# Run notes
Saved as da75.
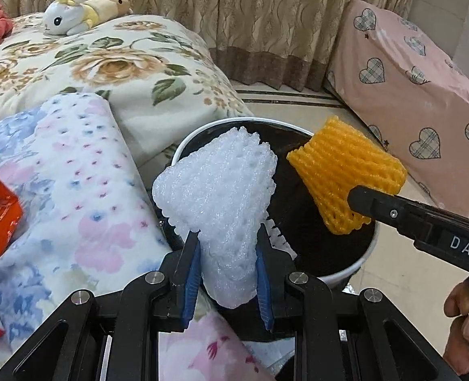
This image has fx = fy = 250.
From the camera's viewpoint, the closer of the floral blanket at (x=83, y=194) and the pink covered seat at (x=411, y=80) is the floral blanket.
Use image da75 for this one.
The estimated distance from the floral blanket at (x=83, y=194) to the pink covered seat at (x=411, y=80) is 1.55 metres.
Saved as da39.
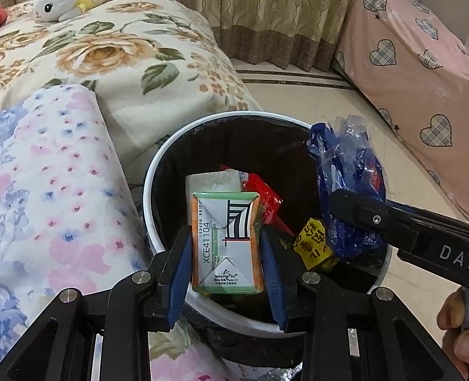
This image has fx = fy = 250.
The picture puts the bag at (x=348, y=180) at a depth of 0.15 metres.
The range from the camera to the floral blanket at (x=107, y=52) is 0.33 metres.
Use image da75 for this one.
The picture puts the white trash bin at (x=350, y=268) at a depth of 0.16 metres.
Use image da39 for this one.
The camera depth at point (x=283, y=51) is 1.46 metres.
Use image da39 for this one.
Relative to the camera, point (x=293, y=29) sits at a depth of 1.32 metres.
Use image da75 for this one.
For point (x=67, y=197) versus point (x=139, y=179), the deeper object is point (x=139, y=179).
